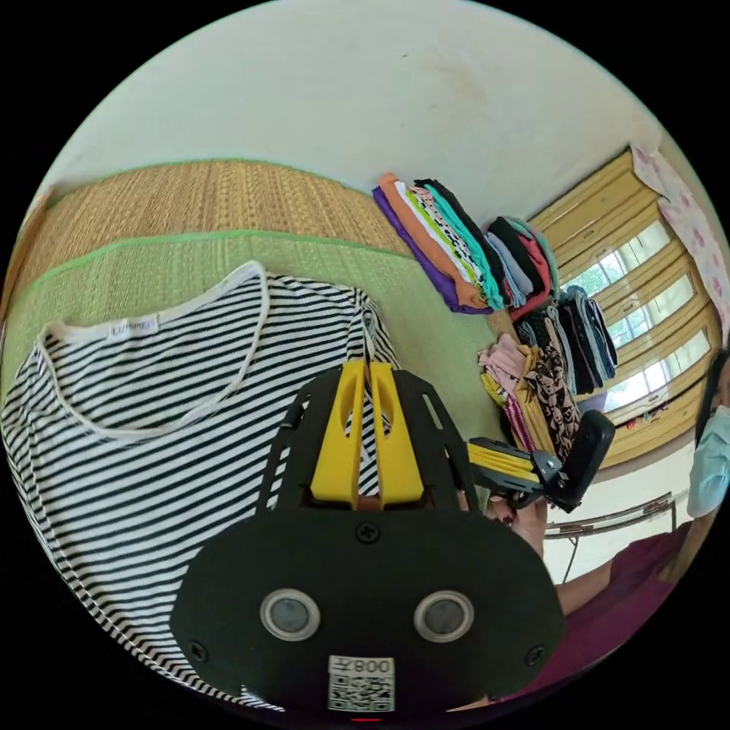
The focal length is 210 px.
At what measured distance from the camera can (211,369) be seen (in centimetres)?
20.2

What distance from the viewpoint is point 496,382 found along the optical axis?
545 mm

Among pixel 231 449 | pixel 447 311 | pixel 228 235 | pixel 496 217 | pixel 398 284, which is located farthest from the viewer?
pixel 496 217

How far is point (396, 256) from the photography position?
55.2 cm

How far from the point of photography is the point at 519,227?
3.038ft

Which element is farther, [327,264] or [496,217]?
[496,217]

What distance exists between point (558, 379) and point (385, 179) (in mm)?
868

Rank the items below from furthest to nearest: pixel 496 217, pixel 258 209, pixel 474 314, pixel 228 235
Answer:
pixel 496 217
pixel 474 314
pixel 258 209
pixel 228 235

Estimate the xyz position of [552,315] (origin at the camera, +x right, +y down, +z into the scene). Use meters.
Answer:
(1.062, -0.321, 0.935)

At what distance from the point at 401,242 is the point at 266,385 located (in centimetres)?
62.1

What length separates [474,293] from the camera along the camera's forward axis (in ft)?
1.786

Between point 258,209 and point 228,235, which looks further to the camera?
point 258,209

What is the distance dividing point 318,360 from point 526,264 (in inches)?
52.13

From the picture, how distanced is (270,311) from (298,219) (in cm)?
27.8

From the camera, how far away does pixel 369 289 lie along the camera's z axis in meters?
0.423

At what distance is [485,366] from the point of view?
59.9cm

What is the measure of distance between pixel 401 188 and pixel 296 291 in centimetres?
62.4

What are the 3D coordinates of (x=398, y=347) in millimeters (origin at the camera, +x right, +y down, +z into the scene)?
(56, -44, 405)

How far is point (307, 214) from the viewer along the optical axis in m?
0.405

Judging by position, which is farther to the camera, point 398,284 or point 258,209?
point 398,284

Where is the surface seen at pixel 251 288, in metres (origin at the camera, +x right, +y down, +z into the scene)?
(-0.163, -0.114, 0.258)

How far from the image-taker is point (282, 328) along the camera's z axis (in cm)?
27.0

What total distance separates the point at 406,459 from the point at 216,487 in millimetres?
209
